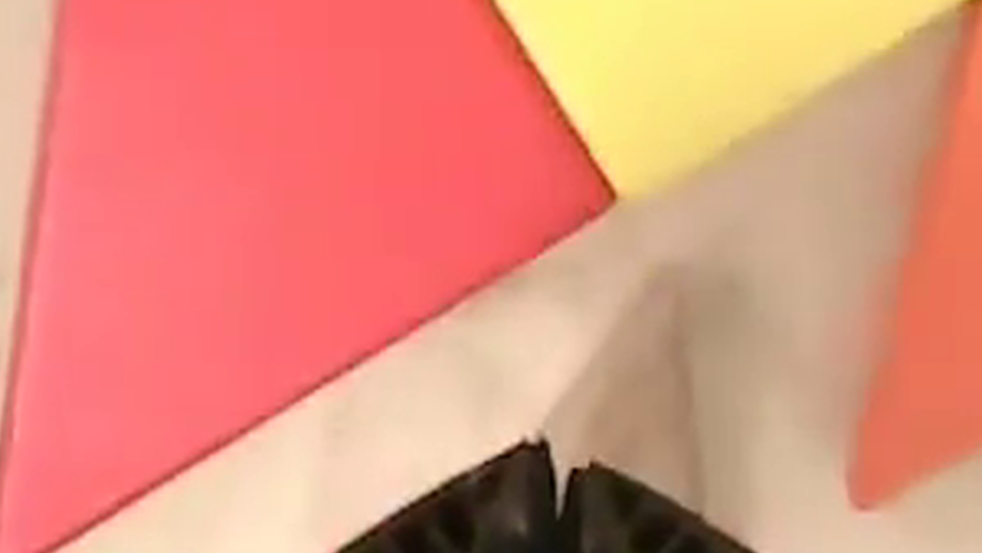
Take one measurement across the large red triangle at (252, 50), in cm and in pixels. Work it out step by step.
Real size ≈ 4.2 cm
Edge pixels: (56, 24), (546, 89)
Apparent size = √((546 - 56)² + (89 - 24)²) = 494 px
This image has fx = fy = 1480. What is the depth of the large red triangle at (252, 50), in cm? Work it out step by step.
Depth = focal length × real size / apparent size = 1480 × 4.2 / 494 = 12.6 cm
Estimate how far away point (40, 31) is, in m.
0.127
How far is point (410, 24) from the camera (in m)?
0.127
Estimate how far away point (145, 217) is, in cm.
13.1
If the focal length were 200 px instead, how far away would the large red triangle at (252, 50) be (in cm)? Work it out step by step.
Depth = focal length × real size / apparent size = 200 × 4.2 / 494 = 1.7 cm
